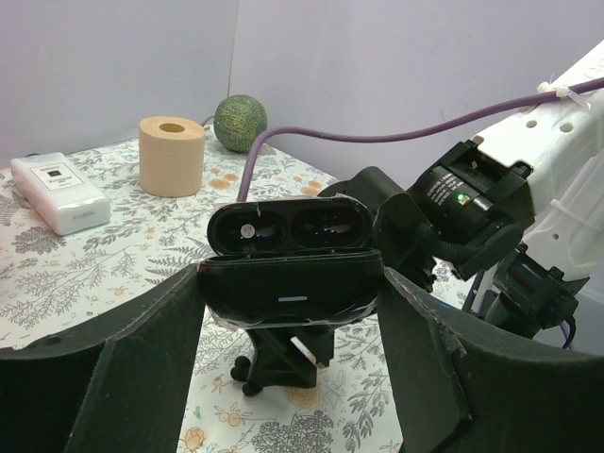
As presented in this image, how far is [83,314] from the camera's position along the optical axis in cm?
40.5

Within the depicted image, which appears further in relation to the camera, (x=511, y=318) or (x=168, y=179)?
(x=168, y=179)

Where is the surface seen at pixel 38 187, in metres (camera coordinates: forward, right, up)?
(0.505, -0.354, 0.059)

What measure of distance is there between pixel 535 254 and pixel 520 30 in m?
0.410

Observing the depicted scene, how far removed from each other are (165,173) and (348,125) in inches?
16.73

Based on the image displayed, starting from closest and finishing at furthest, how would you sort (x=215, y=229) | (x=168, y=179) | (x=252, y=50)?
(x=215, y=229)
(x=168, y=179)
(x=252, y=50)

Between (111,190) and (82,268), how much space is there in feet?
0.640

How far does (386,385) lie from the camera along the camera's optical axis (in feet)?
1.359

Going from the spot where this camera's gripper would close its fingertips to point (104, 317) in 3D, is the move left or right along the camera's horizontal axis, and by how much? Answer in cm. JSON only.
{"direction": "left", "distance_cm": 4.6}

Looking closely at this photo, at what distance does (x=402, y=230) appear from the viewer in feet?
0.851

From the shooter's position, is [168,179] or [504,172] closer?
[504,172]

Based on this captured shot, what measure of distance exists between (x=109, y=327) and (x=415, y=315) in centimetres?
7.7

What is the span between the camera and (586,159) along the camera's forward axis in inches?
11.17

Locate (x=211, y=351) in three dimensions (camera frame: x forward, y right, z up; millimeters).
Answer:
(403, -90, -133)

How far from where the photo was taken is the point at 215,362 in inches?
15.43

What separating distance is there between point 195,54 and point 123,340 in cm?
89.7

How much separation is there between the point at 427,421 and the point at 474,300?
53.7 centimetres

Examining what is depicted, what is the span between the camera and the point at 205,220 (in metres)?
0.600

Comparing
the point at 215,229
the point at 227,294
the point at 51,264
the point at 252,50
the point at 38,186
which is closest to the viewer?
the point at 227,294

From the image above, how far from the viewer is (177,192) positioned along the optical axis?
63.1cm

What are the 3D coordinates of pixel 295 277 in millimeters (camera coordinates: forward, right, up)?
(127, 0, -16)

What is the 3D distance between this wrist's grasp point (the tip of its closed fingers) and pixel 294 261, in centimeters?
2.4

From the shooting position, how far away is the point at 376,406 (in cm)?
39.0

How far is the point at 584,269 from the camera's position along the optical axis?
402mm

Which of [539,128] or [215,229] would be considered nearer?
[215,229]

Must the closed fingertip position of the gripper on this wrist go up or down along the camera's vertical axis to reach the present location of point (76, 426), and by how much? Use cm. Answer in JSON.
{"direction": "down", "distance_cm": 1.7}

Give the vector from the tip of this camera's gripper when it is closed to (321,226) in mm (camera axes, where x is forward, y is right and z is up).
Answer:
(2, 12, 19)
